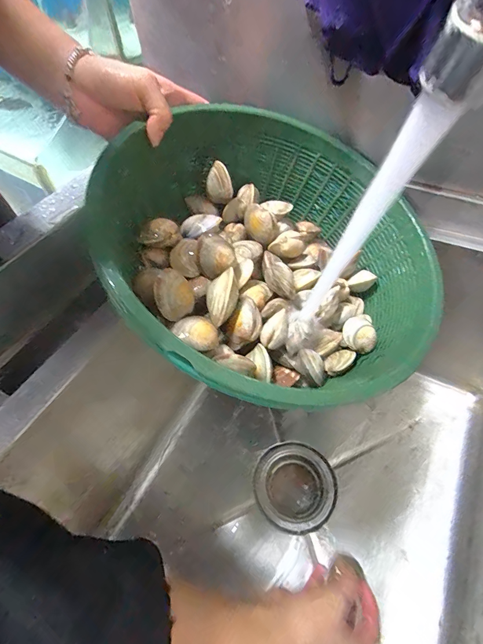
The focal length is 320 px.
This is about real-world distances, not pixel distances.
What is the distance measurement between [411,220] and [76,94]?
1.068 feet

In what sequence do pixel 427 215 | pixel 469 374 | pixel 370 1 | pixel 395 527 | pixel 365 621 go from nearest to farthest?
pixel 370 1 < pixel 365 621 < pixel 427 215 < pixel 395 527 < pixel 469 374

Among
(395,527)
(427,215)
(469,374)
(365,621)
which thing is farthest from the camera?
(469,374)

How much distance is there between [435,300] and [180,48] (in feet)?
1.253

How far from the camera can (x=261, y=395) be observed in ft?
0.646

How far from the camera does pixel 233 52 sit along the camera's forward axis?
0.343 meters

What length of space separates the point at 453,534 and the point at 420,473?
73mm

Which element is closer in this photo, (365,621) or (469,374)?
(365,621)

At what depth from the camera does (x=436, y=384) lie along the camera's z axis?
50.6 cm

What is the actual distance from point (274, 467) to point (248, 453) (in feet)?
0.137

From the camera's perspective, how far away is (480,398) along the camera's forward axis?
486 mm

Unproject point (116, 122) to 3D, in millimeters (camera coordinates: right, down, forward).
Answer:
(-111, -177, 286)

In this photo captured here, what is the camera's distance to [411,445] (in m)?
0.472

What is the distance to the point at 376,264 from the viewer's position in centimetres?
35.7

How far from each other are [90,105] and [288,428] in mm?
459

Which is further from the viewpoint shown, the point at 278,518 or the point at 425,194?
the point at 278,518

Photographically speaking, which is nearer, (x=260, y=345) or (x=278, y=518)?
(x=260, y=345)

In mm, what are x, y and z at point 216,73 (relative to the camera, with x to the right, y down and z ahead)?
(-28, -281, 364)

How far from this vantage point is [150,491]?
0.450 m

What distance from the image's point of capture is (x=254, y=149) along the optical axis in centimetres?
35.5

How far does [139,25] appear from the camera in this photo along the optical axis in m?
0.370

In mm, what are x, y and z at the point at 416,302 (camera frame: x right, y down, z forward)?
(158, -17, 291)

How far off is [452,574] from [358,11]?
57.2 centimetres
